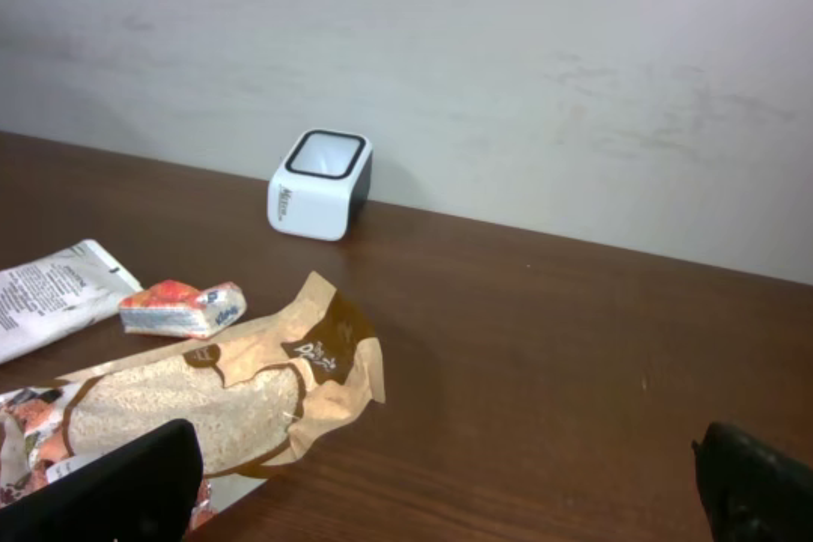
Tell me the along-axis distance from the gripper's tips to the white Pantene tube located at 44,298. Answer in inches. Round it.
9 in
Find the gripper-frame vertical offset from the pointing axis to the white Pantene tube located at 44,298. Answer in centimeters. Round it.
down: 9 cm
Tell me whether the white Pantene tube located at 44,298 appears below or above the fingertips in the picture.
above
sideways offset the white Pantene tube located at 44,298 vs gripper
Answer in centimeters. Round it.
left: 29 cm
